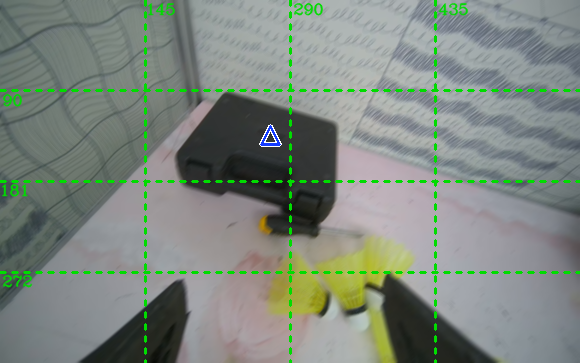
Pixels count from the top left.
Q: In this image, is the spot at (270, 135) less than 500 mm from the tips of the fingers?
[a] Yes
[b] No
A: a
